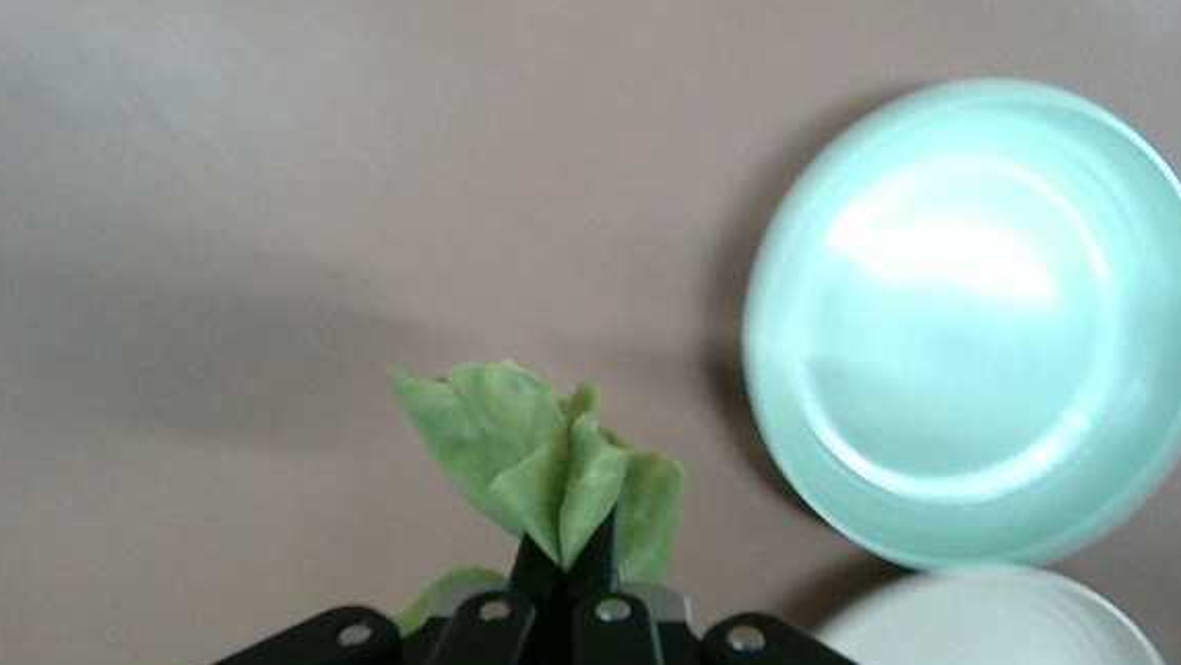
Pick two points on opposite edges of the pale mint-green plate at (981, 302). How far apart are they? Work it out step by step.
Actual span ≈ 19.9 cm
Edges: (981, 81), (981, 560)
Apparent span = 560 - 81 = 479 px
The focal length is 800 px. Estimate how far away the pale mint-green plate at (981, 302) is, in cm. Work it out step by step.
Depth = focal length × actual span / apparent span = 800 × 19.9 / 479 = 33.2 cm
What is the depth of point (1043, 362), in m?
0.345
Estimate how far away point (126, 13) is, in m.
0.296
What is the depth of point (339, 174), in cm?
31.1
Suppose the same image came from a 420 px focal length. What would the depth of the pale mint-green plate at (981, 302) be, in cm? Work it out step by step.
Depth = focal length × actual span / apparent span = 420 × 19.9 / 479 = 17.4 cm
